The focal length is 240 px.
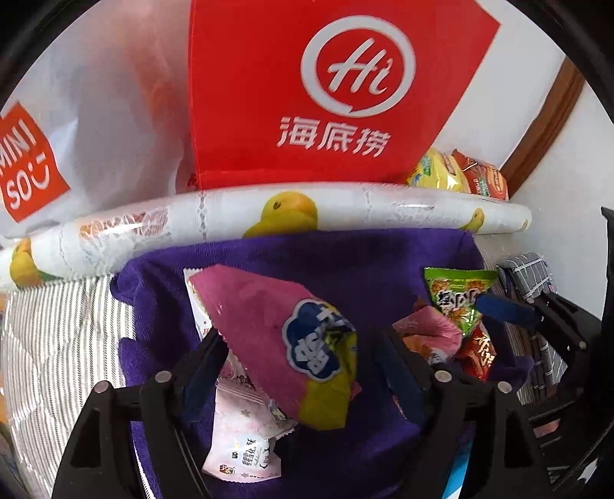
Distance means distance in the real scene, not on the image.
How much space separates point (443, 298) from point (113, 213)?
11.17 inches

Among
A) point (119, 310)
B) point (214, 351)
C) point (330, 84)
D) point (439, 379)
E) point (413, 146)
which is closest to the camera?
point (439, 379)

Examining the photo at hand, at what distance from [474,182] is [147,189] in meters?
0.49

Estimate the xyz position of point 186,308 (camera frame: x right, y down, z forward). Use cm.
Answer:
(-8.3, 3.0, 15.3)

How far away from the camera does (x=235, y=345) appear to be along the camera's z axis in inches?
3.51

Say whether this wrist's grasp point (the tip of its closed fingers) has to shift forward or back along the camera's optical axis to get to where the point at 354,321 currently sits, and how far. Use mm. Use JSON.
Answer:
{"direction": "forward", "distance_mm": 59}

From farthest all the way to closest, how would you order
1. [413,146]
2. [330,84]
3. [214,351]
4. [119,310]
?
1. [413,146]
2. [119,310]
3. [330,84]
4. [214,351]

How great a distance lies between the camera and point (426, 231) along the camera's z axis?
0.727ft

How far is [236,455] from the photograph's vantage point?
0.10 m

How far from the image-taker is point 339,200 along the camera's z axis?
170 millimetres

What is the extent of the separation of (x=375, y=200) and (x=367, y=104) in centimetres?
7.9

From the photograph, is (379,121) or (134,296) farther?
(379,121)

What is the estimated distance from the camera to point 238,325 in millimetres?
92

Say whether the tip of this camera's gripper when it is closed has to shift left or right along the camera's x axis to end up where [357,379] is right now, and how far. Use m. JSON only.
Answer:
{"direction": "right", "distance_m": 0.043}

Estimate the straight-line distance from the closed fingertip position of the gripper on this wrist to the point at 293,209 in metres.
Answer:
0.08

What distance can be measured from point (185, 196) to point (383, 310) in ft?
0.60

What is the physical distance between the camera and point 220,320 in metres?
0.09

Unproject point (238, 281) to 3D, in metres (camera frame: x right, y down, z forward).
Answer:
(-0.028, 0.006, 0.099)

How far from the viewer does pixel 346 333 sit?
103mm

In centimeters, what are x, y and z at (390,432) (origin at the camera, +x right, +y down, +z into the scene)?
(7.1, 13.3, 14.6)

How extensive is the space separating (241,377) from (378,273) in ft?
0.50

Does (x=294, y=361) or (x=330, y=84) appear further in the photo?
(x=330, y=84)

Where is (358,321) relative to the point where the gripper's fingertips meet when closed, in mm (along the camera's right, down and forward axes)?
(47, 11, 59)

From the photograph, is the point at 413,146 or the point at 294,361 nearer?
the point at 294,361

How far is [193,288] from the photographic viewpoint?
0.10 m

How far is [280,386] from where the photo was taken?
3.53 inches

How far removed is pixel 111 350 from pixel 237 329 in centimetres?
14.0
